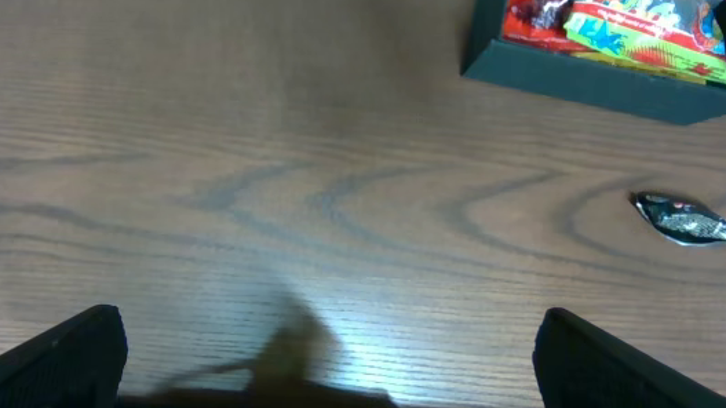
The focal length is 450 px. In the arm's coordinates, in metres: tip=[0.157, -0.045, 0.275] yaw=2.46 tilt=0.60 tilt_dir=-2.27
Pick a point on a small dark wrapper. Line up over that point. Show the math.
Small dark wrapper: pixel (682, 218)
Spot straight below the gripper: (319, 260)
Gap right in the picture ≈ 0.307 m
Gap up in the picture ≈ 0.039 m
Picture right, in the arm's axes = (cos(yaw), sin(yaw)) = (cos(2.46), sin(2.46)) = (-0.777, 0.630)
Picture up, in the arm's axes = (-sin(yaw), cos(yaw)) = (-0.630, -0.777)
Move = gap right × picture right + gap up × picture up = 0.307 × (-0.777, 0.630) + 0.039 × (-0.630, -0.777) = (-0.263, 0.163) m
New position = tip + move = (0.157, -0.045) + (-0.263, 0.163) = (-0.106, 0.118) m
Distance to move = √((-0.263)² + 0.163²) = 0.309 m
Lined up already (within 0.02 m)? 0.309 ≥ 0.02, so no
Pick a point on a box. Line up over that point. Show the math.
Box: pixel (507, 64)
Spot straight below the gripper: (319, 260)
Gap right in the picture ≈ 0.146 m
Gap up in the picture ≈ 0.157 m
Picture right, in the arm's axes = (cos(yaw), sin(yaw)) = (cos(2.46), sin(2.46)) = (-0.777, 0.630)
Picture up, in the arm's axes = (-sin(yaw), cos(yaw)) = (-0.630, -0.777)
Move = gap right × picture right + gap up × picture up = 0.146 × (-0.777, 0.630) + 0.157 × (-0.630, -0.777) = (-0.212, -0.030) m
New position = tip + move = (0.157, -0.045) + (-0.212, -0.030) = (-0.055, -0.075) m
Distance to move = √((-0.212)² + (-0.030)²) = 0.214 m
Lined up already (within 0.02 m)? 0.214 ≥ 0.02, so no
